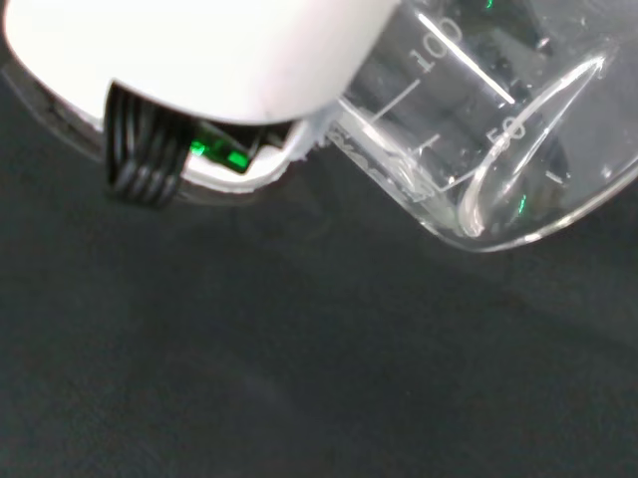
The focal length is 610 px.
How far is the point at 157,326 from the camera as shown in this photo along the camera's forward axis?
22.9cm

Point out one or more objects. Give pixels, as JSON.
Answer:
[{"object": "held beaker", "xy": [489, 150]}]

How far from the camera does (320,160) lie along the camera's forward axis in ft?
0.833

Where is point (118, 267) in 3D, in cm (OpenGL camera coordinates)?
(-7.8, -1.1, -23.4)

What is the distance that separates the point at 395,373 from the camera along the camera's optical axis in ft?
0.756

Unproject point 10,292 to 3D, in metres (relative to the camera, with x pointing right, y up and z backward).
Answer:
(-0.116, -0.020, -0.229)

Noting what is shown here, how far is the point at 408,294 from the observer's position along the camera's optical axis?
9.45 inches

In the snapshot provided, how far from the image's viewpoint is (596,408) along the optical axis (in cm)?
23.3

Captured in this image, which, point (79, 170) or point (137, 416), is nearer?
point (137, 416)

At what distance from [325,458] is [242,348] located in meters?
0.050

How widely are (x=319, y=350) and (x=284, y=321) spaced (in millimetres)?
17

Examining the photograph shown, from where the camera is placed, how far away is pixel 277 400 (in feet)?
0.736

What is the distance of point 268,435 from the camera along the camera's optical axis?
221mm

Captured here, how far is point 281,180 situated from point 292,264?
0.036 meters

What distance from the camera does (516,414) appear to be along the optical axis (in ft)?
0.753

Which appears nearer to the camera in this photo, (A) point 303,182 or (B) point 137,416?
(B) point 137,416

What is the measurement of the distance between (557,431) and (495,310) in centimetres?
4.9
